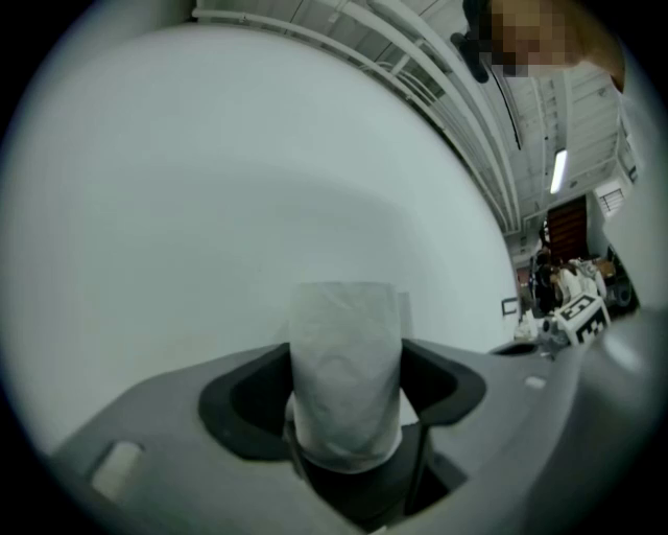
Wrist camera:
Input: The point at (437, 271) is it farther from camera than the point at (207, 356)? Return a boolean.
Output: true
Input: Please tell me the depth of the point at (217, 201) as seen from the camera.
Output: 4.8 inches
Input: Find the distance between the point at (458, 308) and the camera.
Output: 13.6 inches
Input: Need the farther of the point at (405, 156) and the point at (383, 248) from the camera.
Output: the point at (405, 156)
Input: At what distance from the camera does the point at (320, 217) appear?
Output: 7.1 inches
Input: Now find how far the point at (405, 156) is from the point at (458, 308).
Output: 18.0 inches
Input: How far does the point at (437, 271) sit from the point at (217, 201)?
Output: 15.5 inches
